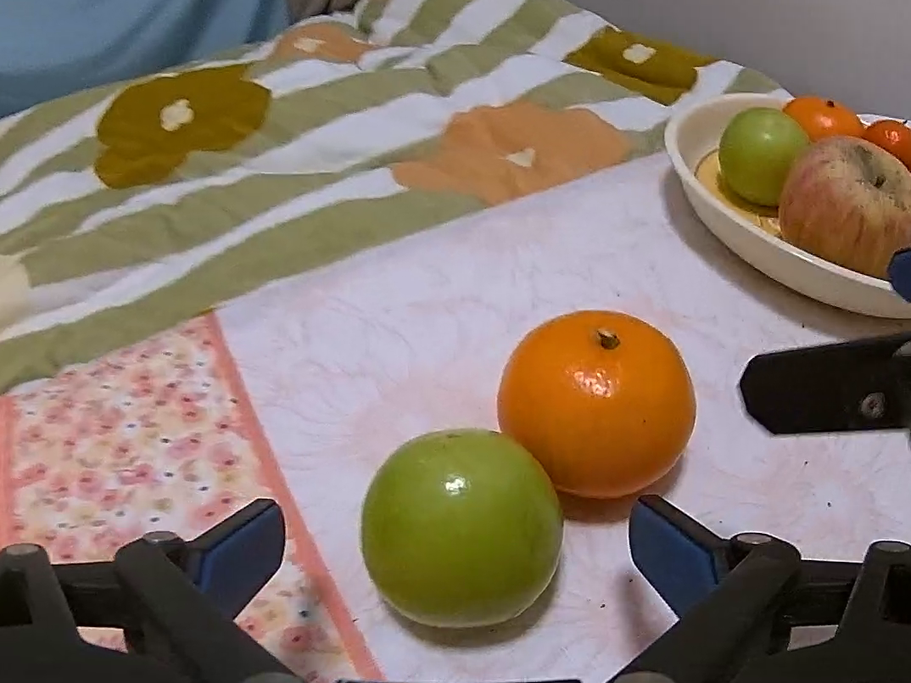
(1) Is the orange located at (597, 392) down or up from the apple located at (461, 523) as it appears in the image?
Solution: up
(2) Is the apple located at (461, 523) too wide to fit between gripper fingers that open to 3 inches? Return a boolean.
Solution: false
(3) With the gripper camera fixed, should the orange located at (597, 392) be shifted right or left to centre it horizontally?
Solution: left
